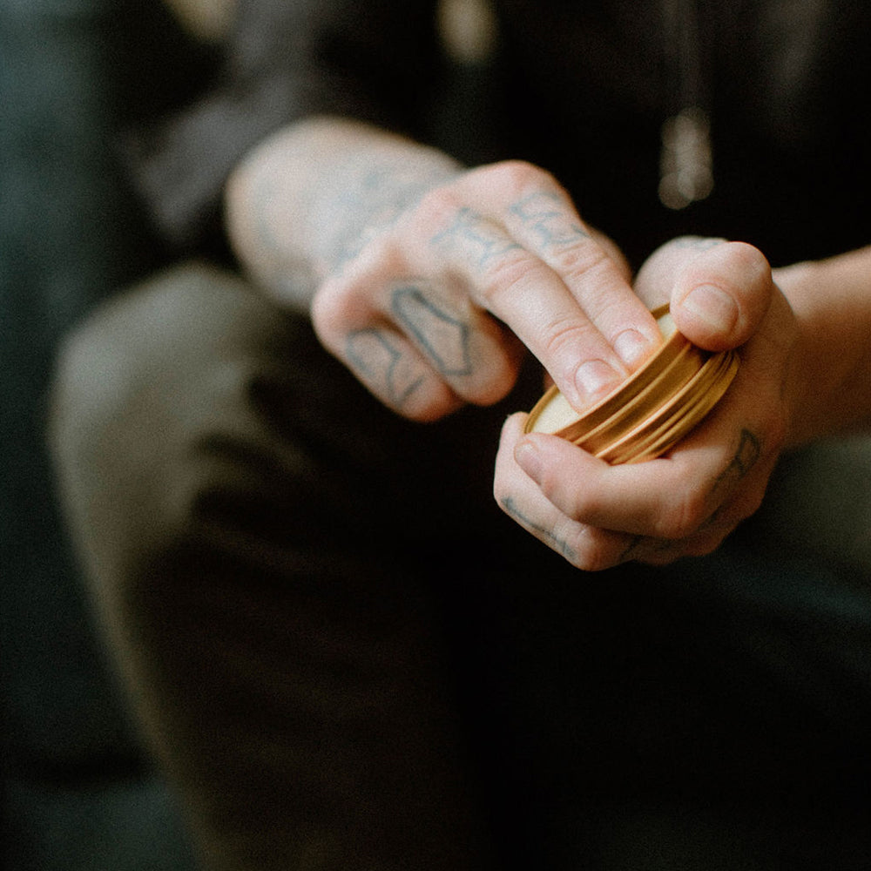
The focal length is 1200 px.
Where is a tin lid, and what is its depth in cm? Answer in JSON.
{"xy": [644, 402], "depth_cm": 33.5}
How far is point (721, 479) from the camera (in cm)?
34.8
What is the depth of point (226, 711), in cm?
49.0
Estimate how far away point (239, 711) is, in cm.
49.0
